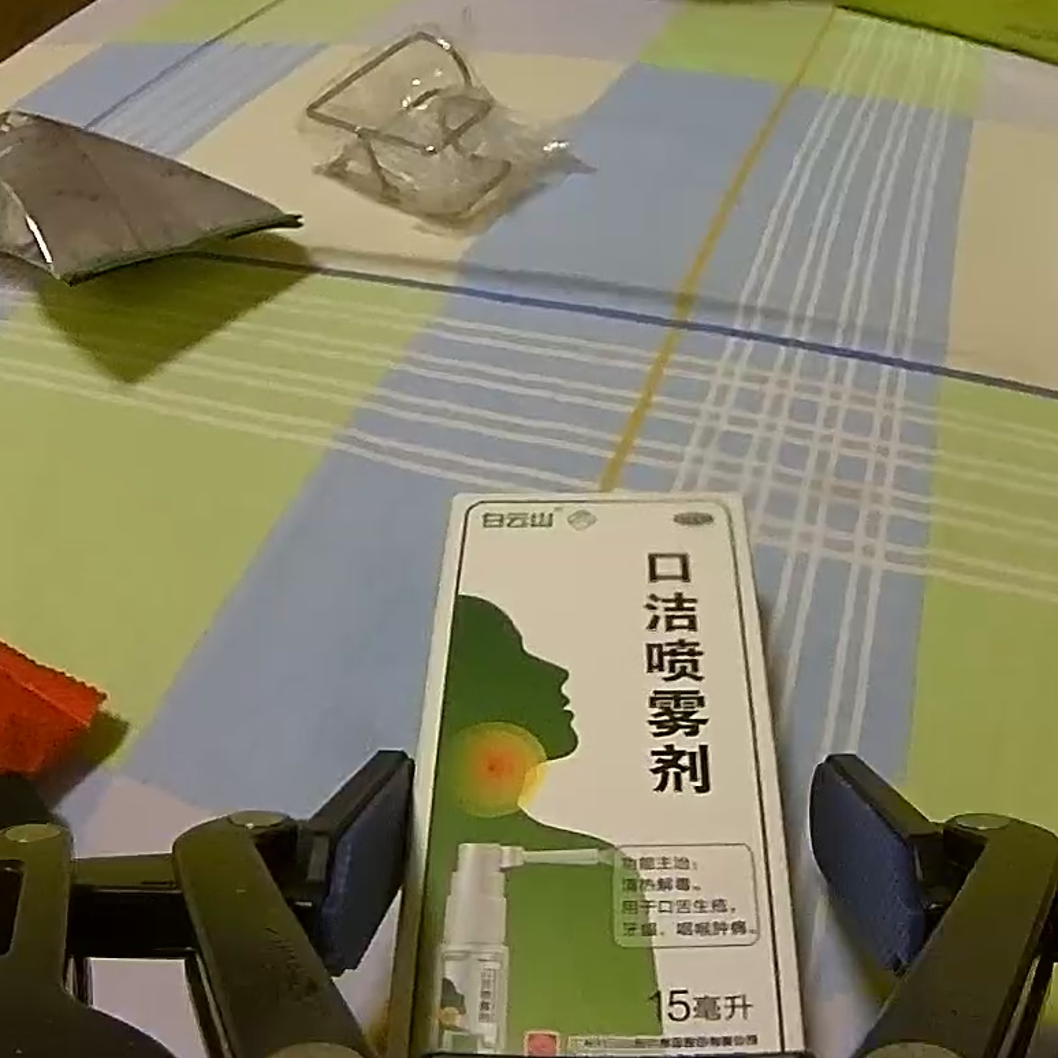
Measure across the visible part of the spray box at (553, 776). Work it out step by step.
Physical size ~ 4.9 cm
Endpoints: (416, 776), (775, 776)
Size in pixels = 775 - 416 = 359 px
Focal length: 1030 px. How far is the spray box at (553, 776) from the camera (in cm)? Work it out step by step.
Depth = focal length * physical size / size in pixels = 1030 * 4.9 / 359 = 14.1 cm
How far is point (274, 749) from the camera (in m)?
0.190
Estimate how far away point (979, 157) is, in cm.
35.4
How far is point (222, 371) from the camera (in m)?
0.271
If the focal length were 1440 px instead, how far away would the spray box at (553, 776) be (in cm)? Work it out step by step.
Depth = focal length * physical size / size in pixels = 1440 * 4.9 / 359 = 19.7 cm
